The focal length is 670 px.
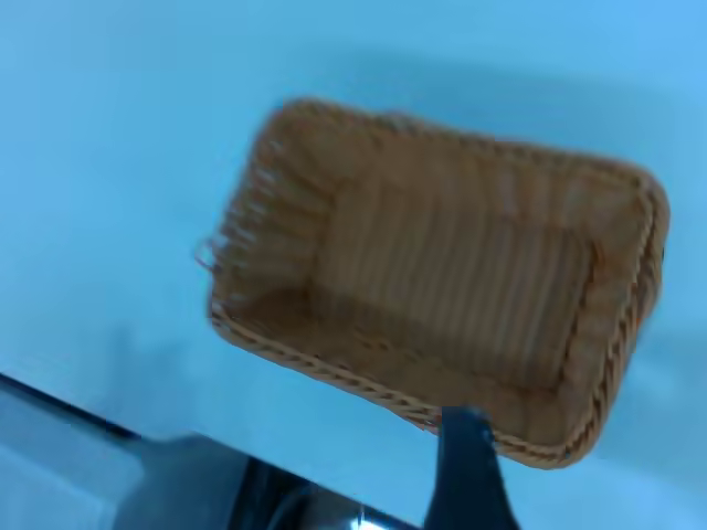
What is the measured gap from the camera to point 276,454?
64.6 cm

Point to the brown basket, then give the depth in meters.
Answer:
(443, 288), 0.586 meters

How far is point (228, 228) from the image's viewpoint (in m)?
0.526

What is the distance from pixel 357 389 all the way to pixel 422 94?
295 millimetres

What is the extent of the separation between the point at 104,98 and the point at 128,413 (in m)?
0.353

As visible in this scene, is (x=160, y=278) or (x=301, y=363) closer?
(x=301, y=363)

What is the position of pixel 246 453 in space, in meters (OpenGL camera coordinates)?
(-0.099, -0.179, -0.661)

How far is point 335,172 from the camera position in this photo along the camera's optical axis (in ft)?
1.991

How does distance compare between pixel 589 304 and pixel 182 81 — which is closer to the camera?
pixel 589 304

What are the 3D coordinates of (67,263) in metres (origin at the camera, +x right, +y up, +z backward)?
(-0.317, 0.009, -0.768)

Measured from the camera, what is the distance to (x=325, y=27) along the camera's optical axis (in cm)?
66.2

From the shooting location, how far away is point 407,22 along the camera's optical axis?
24.77 inches

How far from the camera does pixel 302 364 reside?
0.486m

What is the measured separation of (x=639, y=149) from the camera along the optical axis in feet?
1.788

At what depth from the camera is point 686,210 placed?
0.528 meters

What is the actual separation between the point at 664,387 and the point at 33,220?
0.685 m

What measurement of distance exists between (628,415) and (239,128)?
452 mm

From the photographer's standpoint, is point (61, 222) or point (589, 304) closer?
point (589, 304)
